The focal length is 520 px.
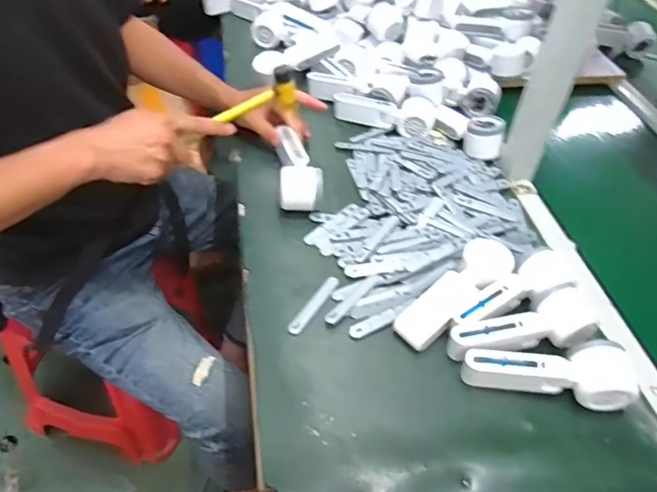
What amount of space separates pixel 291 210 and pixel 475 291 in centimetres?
26.5

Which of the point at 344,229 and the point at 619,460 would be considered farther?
the point at 344,229

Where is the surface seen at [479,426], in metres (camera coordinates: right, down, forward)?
(0.153, 0.184, 0.528)

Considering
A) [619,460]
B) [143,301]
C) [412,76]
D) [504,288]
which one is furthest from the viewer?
[412,76]

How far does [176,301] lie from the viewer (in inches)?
46.54

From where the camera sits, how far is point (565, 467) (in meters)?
0.507

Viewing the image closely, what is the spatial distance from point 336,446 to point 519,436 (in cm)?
18.7

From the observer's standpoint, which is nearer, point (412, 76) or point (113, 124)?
point (113, 124)

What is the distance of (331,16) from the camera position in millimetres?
1079

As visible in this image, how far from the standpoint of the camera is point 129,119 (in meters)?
0.644

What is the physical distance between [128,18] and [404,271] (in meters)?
0.623

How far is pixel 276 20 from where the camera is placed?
1.040 meters

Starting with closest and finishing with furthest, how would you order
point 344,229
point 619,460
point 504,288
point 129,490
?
point 619,460
point 504,288
point 344,229
point 129,490

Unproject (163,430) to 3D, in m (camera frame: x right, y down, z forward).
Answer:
(-0.380, 0.426, 1.201)

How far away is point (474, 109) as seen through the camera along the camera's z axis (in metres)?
0.914

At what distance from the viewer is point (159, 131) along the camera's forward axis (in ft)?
2.103

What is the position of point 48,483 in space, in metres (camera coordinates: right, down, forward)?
(-0.617, 0.525, 1.147)

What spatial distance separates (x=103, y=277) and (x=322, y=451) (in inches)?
19.16

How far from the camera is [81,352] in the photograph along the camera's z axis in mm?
768

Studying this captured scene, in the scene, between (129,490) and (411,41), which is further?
(129,490)

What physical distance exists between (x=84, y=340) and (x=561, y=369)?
64.7 cm

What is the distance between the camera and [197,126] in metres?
0.664

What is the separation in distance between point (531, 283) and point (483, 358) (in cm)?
12.7
